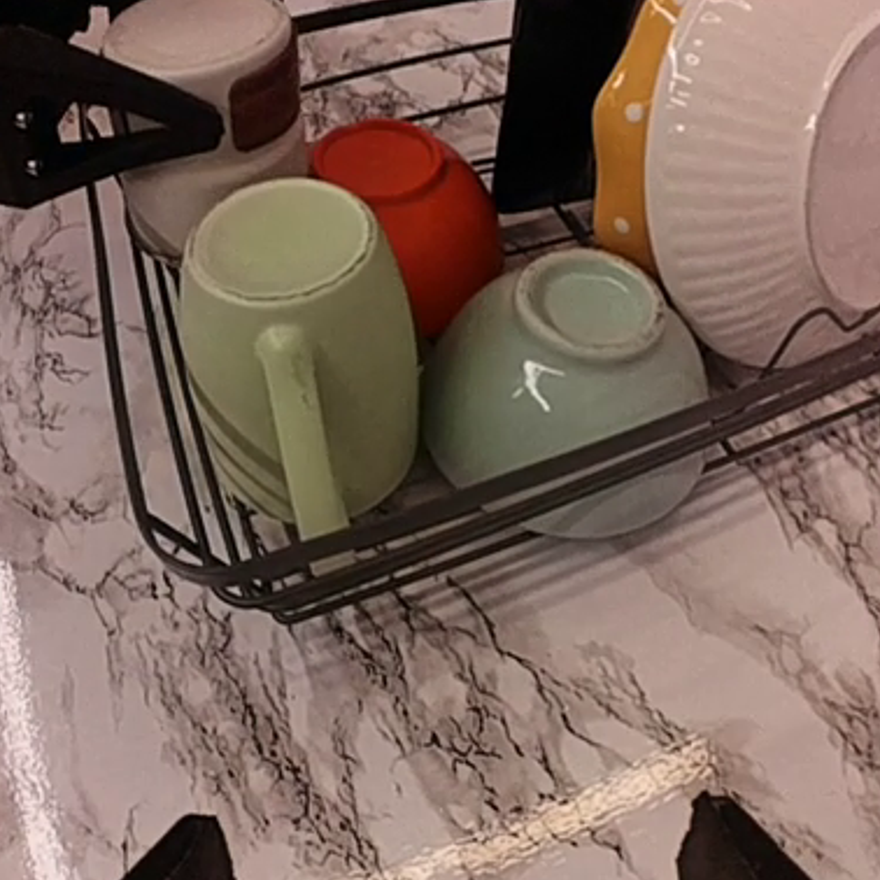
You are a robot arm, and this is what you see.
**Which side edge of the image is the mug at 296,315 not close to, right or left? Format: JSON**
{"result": "right"}

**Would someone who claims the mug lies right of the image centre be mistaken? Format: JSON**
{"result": "yes"}

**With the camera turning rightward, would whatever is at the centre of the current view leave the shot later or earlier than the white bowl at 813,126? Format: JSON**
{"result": "earlier"}

